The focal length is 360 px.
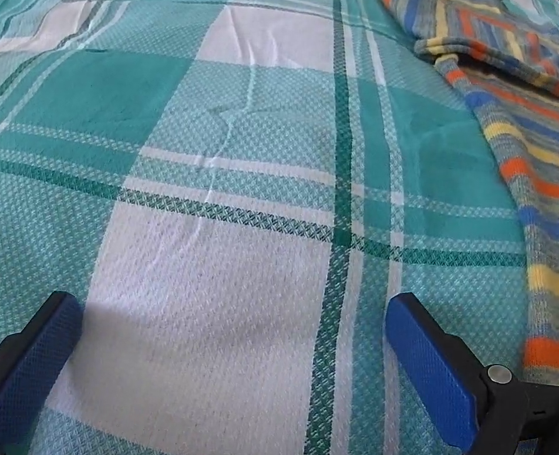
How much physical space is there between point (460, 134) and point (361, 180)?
0.07 meters

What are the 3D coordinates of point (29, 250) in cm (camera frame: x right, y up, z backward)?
(-7.9, -0.9, -9.5)

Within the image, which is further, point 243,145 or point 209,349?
point 243,145

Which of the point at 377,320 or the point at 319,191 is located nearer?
the point at 377,320

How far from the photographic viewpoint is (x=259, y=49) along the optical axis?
179 mm

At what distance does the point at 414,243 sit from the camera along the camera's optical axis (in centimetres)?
11.5

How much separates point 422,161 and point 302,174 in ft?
0.17

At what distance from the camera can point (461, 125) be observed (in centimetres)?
16.2

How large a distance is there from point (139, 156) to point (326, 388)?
0.10 m

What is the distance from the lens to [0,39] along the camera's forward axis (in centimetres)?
17.3

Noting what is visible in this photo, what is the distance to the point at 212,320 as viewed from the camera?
0.308ft

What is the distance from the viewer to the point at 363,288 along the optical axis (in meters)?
0.10

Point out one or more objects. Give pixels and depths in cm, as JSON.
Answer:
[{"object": "bed", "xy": [179, 133], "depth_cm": 13.4}]

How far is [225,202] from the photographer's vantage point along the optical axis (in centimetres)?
11.6

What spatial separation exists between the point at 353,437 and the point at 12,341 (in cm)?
8.6

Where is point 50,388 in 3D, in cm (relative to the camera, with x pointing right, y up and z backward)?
(-5.4, -4.2, -7.0)

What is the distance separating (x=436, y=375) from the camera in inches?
2.93

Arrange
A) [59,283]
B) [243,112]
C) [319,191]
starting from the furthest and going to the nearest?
[243,112] → [319,191] → [59,283]
